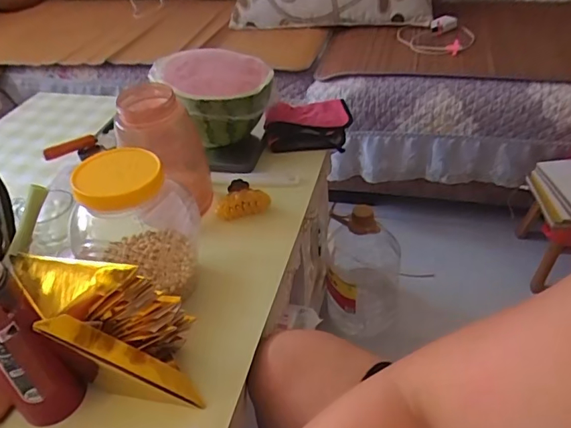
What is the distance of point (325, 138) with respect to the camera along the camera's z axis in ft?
2.891

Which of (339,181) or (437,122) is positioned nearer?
(437,122)

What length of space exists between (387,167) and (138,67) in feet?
2.550

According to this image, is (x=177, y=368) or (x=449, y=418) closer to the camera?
(x=449, y=418)

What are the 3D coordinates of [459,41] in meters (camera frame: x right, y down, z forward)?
(0.489, -0.484, 1.333)

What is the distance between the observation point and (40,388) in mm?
453

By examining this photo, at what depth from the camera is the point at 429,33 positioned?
1.429 m

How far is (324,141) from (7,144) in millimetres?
627

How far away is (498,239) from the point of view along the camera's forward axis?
1.360 m

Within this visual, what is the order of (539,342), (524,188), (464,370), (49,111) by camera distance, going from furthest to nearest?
(524,188), (49,111), (464,370), (539,342)

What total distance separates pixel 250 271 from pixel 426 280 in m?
0.769

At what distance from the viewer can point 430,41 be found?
1.377 metres

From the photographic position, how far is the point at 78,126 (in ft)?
3.241

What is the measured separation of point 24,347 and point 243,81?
0.530 m

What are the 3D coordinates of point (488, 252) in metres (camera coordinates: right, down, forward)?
(0.565, 0.107, 1.320)

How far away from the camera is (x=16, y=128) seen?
101.5 cm

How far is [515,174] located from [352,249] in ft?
1.607

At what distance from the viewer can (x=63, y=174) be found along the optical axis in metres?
0.872

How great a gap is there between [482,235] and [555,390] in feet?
3.870

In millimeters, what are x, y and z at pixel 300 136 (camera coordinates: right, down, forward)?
(28, -142, 867)

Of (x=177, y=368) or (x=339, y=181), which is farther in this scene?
(x=339, y=181)

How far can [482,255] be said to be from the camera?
1.314m

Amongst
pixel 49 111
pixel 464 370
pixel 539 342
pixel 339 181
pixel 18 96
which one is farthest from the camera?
pixel 18 96
